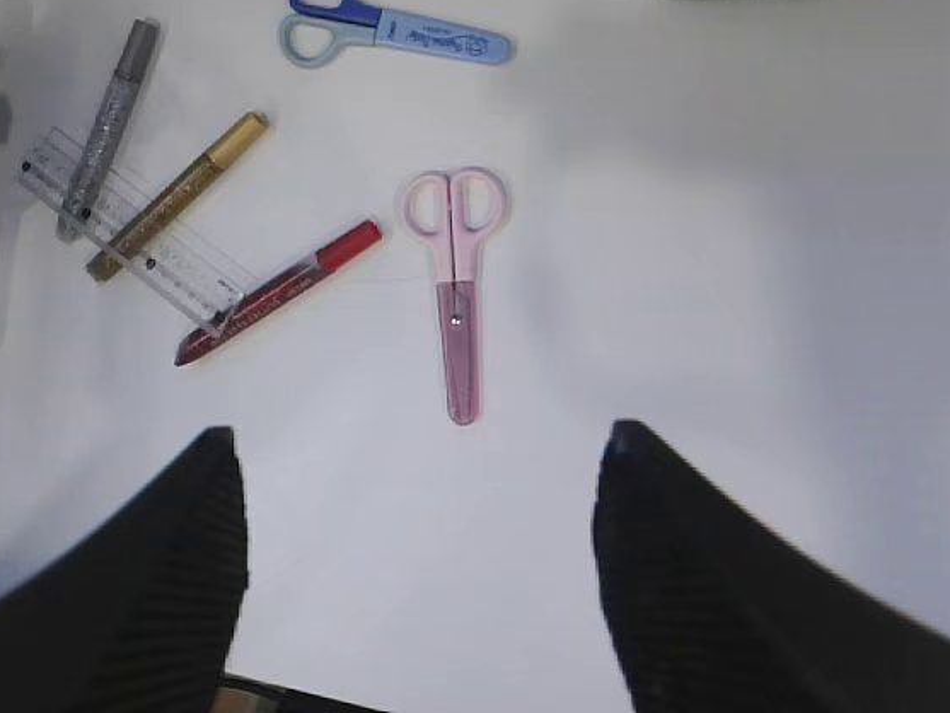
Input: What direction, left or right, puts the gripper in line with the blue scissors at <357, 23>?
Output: Left
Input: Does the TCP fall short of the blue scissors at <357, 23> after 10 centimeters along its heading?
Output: Yes
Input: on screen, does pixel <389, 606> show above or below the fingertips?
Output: Below
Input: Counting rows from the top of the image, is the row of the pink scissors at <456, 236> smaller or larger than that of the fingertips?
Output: Smaller
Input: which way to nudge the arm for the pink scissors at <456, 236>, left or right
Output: Right
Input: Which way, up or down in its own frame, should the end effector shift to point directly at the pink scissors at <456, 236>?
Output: Down
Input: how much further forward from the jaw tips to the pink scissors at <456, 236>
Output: Around 27.7 centimeters
